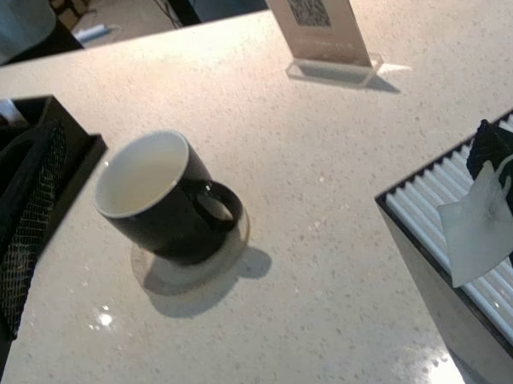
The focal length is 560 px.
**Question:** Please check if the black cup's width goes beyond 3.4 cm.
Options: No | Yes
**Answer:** Yes

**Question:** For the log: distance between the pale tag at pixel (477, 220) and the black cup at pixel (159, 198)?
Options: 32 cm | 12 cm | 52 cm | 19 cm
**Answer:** 32 cm

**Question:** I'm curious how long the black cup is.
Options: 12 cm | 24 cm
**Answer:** 12 cm

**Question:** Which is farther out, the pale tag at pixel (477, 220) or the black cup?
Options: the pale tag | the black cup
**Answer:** the black cup

